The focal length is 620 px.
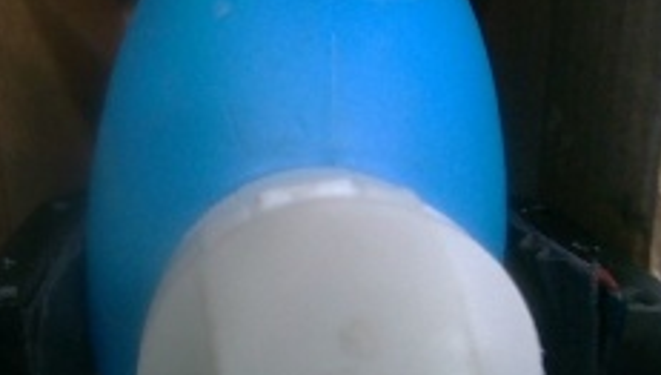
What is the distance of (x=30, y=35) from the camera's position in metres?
0.112

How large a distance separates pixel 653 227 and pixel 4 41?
9.8cm

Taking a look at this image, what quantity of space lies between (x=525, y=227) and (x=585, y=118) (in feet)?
0.079

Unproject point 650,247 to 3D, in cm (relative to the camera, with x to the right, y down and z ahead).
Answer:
(3.4, 0.7, 7.4)

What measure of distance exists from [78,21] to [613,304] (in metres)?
0.128

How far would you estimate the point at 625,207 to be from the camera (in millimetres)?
77

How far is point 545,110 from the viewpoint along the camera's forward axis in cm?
10.4

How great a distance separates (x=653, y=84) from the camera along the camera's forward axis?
0.274 feet

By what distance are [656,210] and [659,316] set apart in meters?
0.014

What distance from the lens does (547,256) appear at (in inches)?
3.14

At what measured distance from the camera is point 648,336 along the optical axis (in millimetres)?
71

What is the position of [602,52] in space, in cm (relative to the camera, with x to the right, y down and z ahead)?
(3.7, -1.9, 9.3)

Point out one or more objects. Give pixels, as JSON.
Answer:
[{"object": "white ribbed cap", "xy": [339, 362]}]

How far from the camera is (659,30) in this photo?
3.23 inches

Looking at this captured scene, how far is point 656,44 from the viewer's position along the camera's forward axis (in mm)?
83
